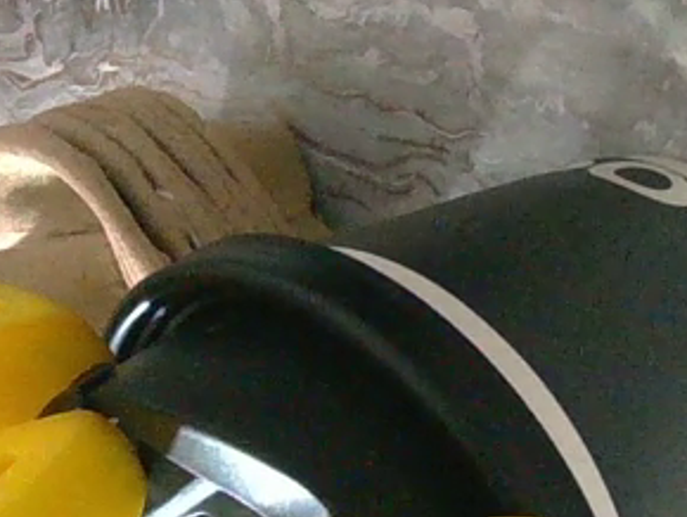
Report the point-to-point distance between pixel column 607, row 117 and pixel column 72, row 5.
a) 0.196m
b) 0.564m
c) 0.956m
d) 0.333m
a)
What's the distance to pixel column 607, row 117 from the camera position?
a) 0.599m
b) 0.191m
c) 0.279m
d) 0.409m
b)
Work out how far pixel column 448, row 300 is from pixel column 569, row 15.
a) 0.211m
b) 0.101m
b)
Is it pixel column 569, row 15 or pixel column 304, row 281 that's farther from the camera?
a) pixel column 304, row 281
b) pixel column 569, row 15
b)
